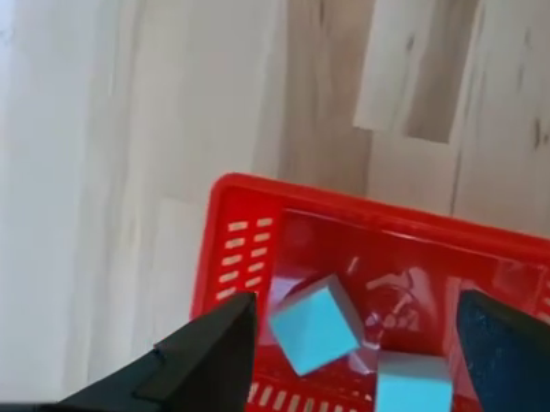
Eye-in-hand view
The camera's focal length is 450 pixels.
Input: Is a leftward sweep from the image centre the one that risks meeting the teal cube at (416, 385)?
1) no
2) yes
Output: 1)
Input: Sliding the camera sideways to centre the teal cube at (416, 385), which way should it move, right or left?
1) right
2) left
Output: 1)
